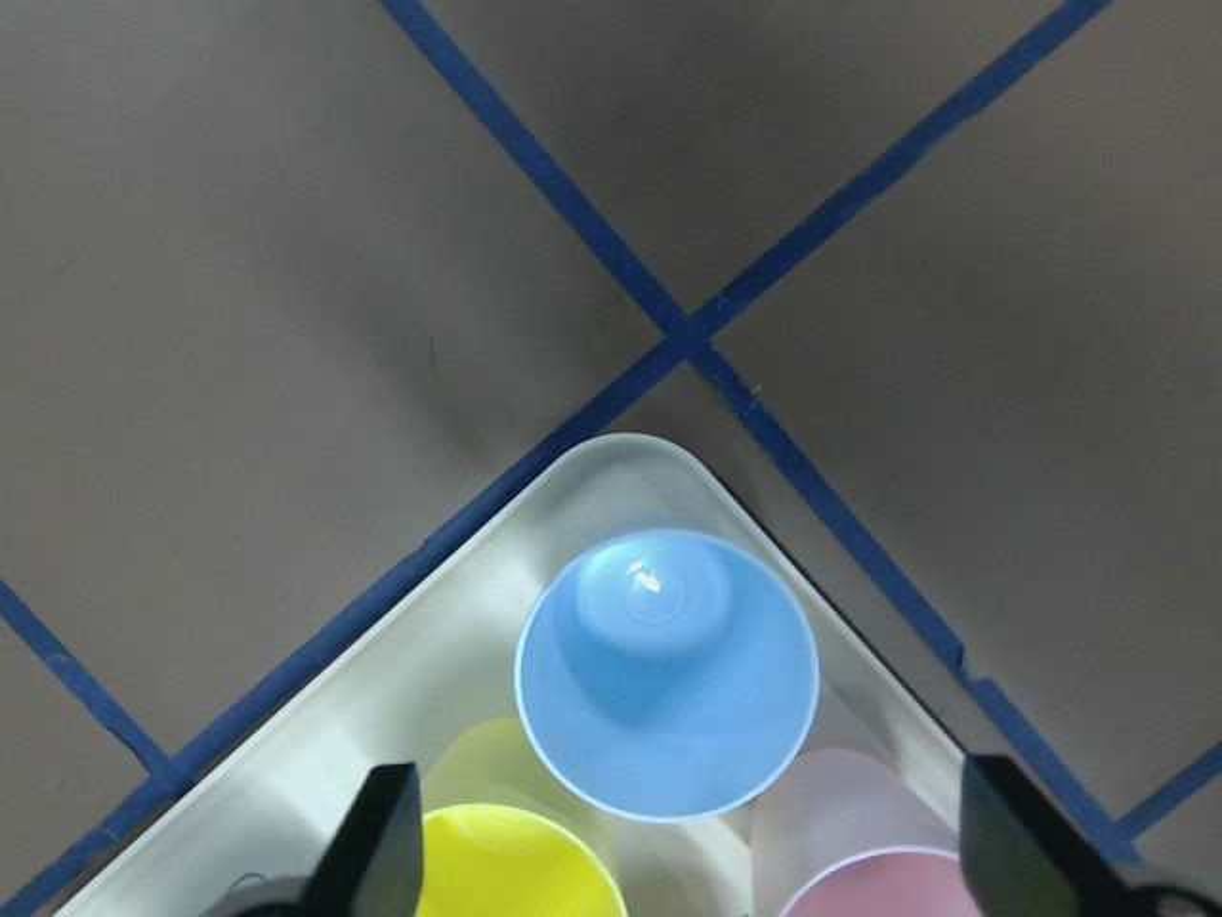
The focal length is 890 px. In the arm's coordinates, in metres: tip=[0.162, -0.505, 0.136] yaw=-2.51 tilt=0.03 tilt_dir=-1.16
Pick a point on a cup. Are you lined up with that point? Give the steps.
Cup: at (669, 663)
Spot straight below the gripper: (653, 600)
Error right in the picture ~ 0.005 m
Error up in the picture ~ -0.021 m
Picture right, in the arm's axes = (cos(yaw), sin(yaw)) = (cos(-2.51), sin(-2.51)) = (-0.807, -0.590)
Picture up, in the arm's axes = (-sin(yaw), cos(yaw)) = (0.590, -0.807)
Move = error right * picture right + error up * picture up = 0.005 * (-0.807, -0.590) + (-0.021) * (0.590, -0.807) = (-0.016, 0.014) m
Target = tip + move = (0.162, -0.505) + (-0.016, 0.014) = (0.146, -0.491) m
Length of the move = sqrt((-0.016)**2 + 0.014**2) = 0.021 m
Lined up (within 0.02 m)? 0.021 >= 0.02, so no
